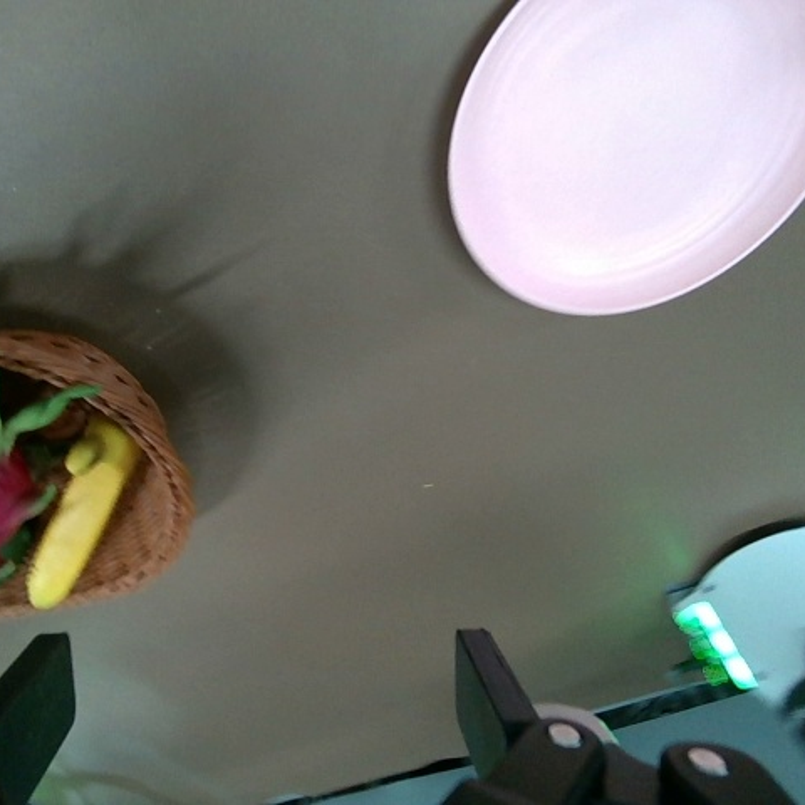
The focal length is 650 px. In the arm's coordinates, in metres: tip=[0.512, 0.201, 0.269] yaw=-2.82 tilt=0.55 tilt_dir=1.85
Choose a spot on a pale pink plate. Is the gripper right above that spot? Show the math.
Pale pink plate: pixel (636, 138)
Going straight down, the gripper lands at: (293, 224)
Gap right in the image ~ 0.182 m
Gap up in the image ~ 0.049 m
Image right, in the arm's axes = (cos(yaw), sin(yaw)) = (cos(-2.82), sin(-2.82)) = (-0.949, -0.316)
Image up, in the arm's axes = (-sin(yaw), cos(yaw)) = (0.316, -0.949)
Move = gap right * image right + gap up * image up = 0.182 * (-0.949, -0.316) + 0.049 * (0.316, -0.949) = (-0.157, -0.104) m
Goal = tip + move = (0.512, 0.201) + (-0.157, -0.104) = (0.355, 0.097) m
Distance to move = sqrt((-0.157)**2 + (-0.104)**2) = 0.188 m
Lined up (within 0.02 m)? 0.188 >= 0.02, so no
